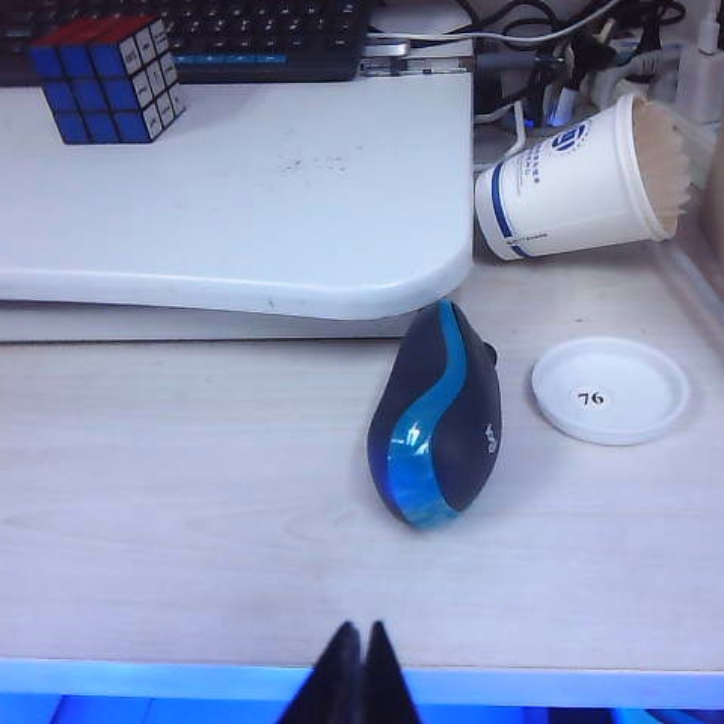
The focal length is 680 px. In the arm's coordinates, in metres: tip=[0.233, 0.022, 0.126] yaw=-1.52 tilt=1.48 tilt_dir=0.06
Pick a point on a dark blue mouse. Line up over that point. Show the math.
Dark blue mouse: pixel (438, 415)
Spot straight below the gripper: below the image
Offset right in the image ~ 0.003 m
Offset up in the image ~ 0.130 m
Image right, in the arm's axes = (cos(yaw), sin(yaw)) = (cos(-1.52), sin(-1.52)) = (0.051, -0.999)
Image up, in the arm's axes = (-sin(yaw), cos(yaw)) = (0.999, 0.051)
Move = offset right * image right + offset up * image up = 0.003 * (0.051, -0.999) + 0.130 * (0.999, 0.051) = (0.130, 0.004) m
New position = tip + move = (0.233, 0.022) + (0.130, 0.004) = (0.363, 0.026) m
Distance to move = sqrt(0.130**2 + 0.004**2) = 0.130 m
Lined up before the move (within 0.02 m)? 0.130 >= 0.02, so no
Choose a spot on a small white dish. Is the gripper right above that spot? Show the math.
Small white dish: pixel (610, 391)
Spot straight below the gripper: below the image
Offset right in the image ~ 0.079 m
Offset up in the image ~ 0.194 m
Image right, in the arm's axes = (cos(yaw), sin(yaw)) = (cos(-1.52), sin(-1.52)) = (0.051, -0.999)
Image up, in the arm's axes = (-sin(yaw), cos(yaw)) = (0.999, 0.051)
Move = offset right * image right + offset up * image up = 0.079 * (0.051, -0.999) + 0.194 * (0.999, 0.051) = (0.198, -0.069) m
New position = tip + move = (0.233, 0.022) + (0.198, -0.069) = (0.431, -0.047) m
Distance to move = sqrt(0.198**2 + (-0.069)**2) = 0.210 m
Lined up (within 0.02 m)? 0.210 >= 0.02, so no
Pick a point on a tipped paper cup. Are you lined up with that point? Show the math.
Tipped paper cup: pixel (582, 177)
Spot straight below the gripper: below the image
Offset right in the image ~ 0.075 m
Offset up in the image ~ 0.280 m
Image right, in the arm's axes = (cos(yaw), sin(yaw)) = (cos(-1.52), sin(-1.52)) = (0.051, -0.999)
Image up, in the arm's axes = (-sin(yaw), cos(yaw)) = (0.999, 0.051)
Move = offset right * image right + offset up * image up = 0.075 * (0.051, -0.999) + 0.280 * (0.999, 0.051) = (0.284, -0.061) m
New position = tip + move = (0.233, 0.022) + (0.284, -0.061) = (0.517, -0.039) m
Distance to move = sqrt(0.284**2 + (-0.061)**2) = 0.290 m
Lined up (within 0.02 m)? 0.290 >= 0.02, so no
